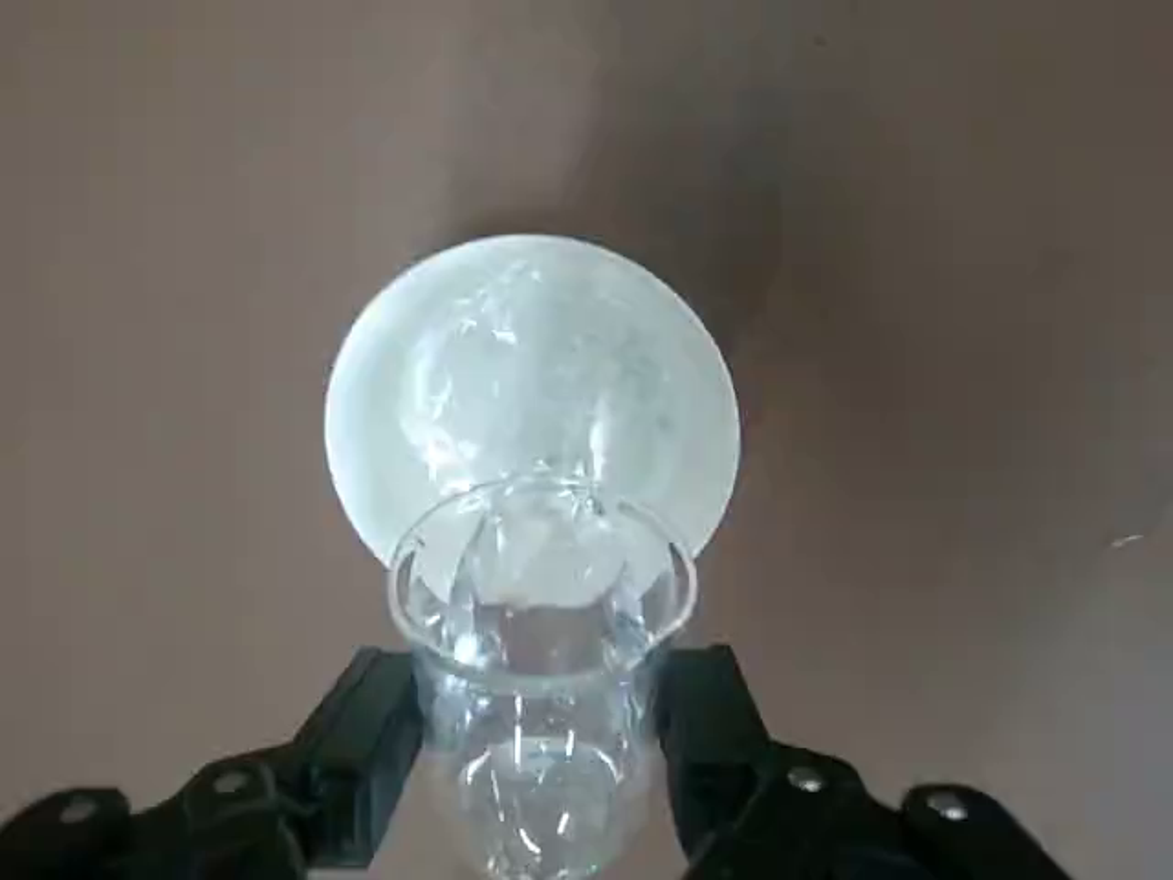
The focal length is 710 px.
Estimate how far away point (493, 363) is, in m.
0.233
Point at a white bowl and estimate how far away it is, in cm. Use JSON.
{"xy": [519, 352], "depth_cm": 22.9}
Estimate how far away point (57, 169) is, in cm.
22.0
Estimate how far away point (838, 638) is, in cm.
27.6
